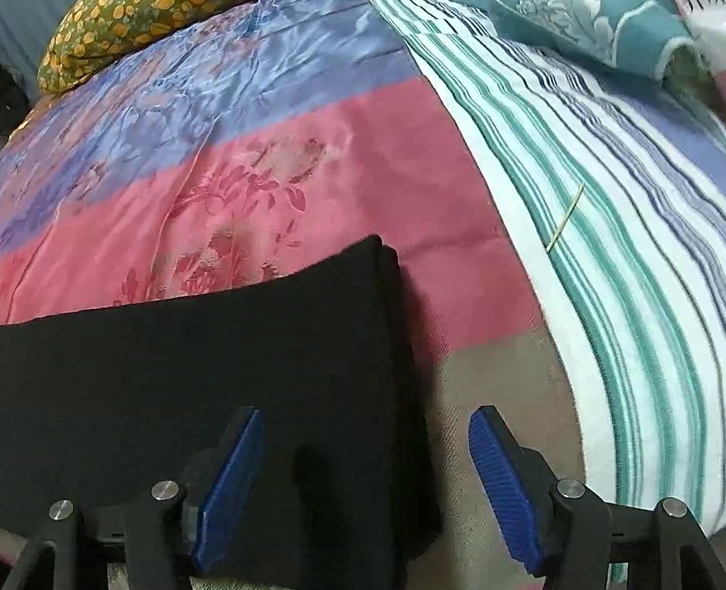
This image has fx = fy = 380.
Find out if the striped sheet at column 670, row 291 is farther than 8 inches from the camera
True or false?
false
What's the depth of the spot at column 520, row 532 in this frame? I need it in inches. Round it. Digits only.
2
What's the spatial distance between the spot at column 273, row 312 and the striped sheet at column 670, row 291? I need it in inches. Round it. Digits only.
7
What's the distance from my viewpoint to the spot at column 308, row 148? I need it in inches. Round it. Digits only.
10
